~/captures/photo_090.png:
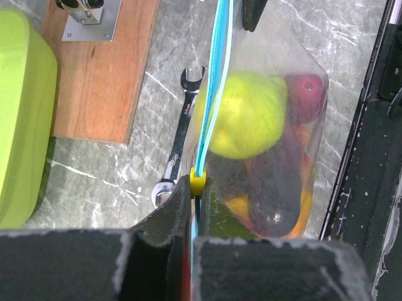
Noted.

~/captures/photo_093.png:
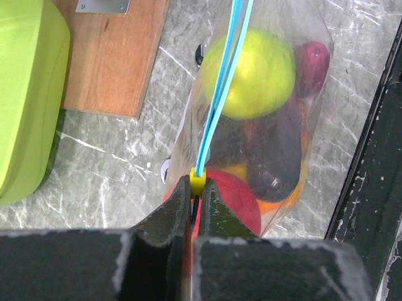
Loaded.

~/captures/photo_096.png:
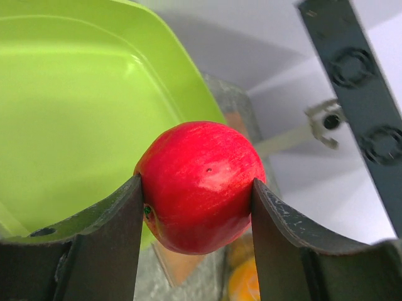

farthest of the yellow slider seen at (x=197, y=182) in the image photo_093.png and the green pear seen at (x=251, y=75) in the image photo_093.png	the green pear
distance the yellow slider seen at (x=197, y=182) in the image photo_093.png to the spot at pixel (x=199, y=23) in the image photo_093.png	37 cm
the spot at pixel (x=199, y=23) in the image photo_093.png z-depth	43 cm
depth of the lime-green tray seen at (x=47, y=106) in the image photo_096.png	32 cm
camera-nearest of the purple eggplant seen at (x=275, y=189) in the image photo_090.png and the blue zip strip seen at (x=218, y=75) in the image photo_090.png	the blue zip strip
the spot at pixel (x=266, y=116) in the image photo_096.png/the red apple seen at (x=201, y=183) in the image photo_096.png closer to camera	the red apple seen at (x=201, y=183) in the image photo_096.png
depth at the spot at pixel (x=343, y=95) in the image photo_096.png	26 cm
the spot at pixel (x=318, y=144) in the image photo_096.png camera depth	77 cm
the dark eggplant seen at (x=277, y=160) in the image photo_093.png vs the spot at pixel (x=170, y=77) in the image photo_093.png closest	the dark eggplant seen at (x=277, y=160) in the image photo_093.png
